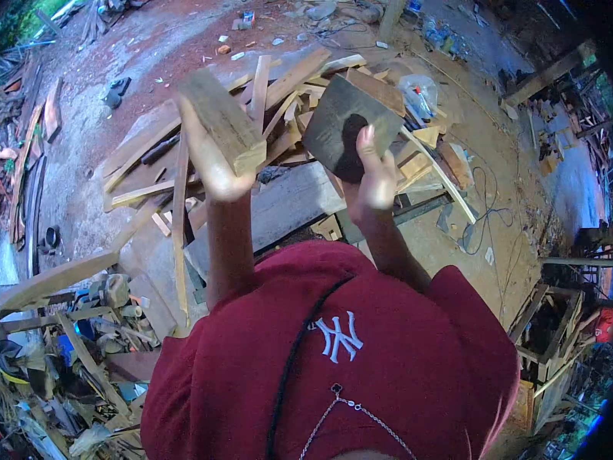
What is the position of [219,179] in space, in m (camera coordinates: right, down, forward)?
(-0.082, -0.049, 0.210)

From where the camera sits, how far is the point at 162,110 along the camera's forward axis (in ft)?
5.169

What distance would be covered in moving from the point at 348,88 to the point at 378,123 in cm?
4.7

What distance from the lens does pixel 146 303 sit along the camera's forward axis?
127.1 centimetres

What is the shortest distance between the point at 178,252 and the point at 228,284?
512 millimetres

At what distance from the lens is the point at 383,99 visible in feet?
2.358

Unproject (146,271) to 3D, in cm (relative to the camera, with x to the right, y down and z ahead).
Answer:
(-111.2, 29.0, 134.7)

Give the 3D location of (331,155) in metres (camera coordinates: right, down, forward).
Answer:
(0.029, -0.082, 0.251)

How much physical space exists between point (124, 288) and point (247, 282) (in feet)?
4.959

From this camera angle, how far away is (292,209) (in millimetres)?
686

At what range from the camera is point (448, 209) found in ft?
5.105

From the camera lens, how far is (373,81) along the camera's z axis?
772 mm

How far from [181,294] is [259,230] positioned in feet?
1.119

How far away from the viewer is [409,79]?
77.4 centimetres

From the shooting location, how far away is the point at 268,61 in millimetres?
718

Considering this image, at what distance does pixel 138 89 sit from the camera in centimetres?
157.8

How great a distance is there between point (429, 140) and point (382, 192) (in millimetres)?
684

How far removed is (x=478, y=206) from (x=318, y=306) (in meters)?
2.011
